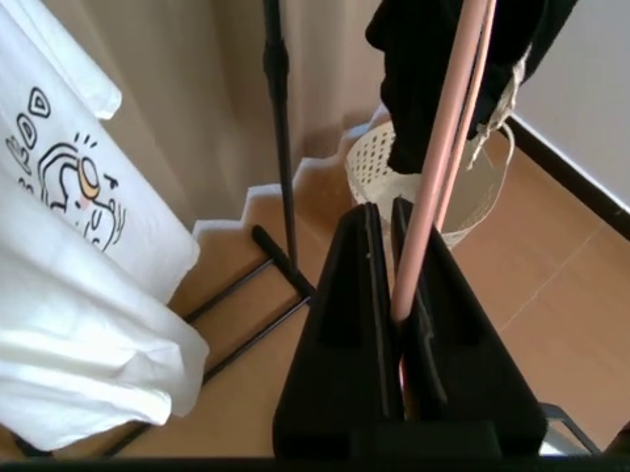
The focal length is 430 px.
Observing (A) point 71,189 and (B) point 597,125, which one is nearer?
(A) point 71,189

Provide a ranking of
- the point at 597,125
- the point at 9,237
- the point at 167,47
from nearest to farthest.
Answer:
1. the point at 9,237
2. the point at 167,47
3. the point at 597,125

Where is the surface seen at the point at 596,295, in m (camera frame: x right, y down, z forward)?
(0.920, 0.195, 1.305)

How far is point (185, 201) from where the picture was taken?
3.923 ft

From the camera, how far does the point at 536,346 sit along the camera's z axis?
1231 millimetres

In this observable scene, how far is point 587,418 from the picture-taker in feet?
3.705

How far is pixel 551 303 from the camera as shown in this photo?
4.249ft

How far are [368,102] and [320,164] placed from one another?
0.268m

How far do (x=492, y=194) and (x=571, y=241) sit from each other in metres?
0.499

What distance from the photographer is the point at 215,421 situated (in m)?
1.093

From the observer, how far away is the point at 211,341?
119.2cm

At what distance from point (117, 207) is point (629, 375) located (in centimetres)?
142.2

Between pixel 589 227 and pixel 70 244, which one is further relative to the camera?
pixel 589 227

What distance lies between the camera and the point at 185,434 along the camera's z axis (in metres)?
1.077

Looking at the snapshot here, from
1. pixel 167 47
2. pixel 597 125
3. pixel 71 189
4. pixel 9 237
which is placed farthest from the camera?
pixel 597 125

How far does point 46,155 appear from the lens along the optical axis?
0.484 m

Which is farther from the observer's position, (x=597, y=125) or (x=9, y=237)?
(x=597, y=125)

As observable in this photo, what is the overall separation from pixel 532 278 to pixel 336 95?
852 millimetres

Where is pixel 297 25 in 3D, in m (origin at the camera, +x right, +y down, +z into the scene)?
(-0.035, -0.458, 0.925)

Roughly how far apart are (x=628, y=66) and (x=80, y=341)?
4.294ft

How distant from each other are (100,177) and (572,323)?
1.335 meters

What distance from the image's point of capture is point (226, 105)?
100.5 cm

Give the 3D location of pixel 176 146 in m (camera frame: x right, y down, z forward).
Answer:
(-0.315, -0.209, 1.013)
